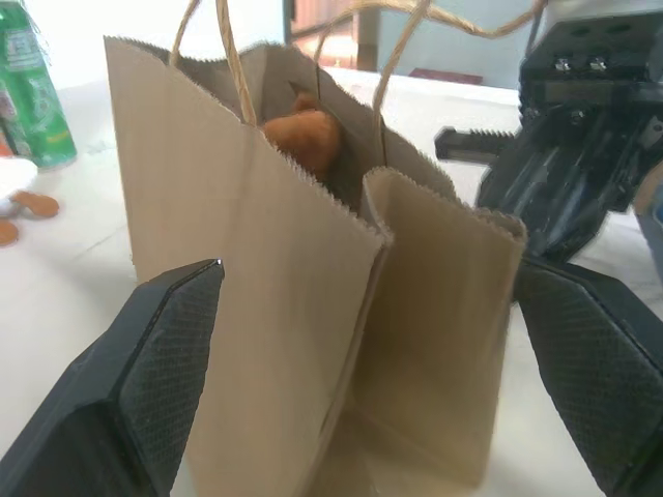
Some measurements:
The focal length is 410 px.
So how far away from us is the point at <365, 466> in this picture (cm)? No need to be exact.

16 centimeters

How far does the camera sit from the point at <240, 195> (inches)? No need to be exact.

5 inches

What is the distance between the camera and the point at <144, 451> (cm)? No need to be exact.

6 centimeters

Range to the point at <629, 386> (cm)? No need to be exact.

6 centimeters

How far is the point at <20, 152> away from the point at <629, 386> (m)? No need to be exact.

0.48 meters

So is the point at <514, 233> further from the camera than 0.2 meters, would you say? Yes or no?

no

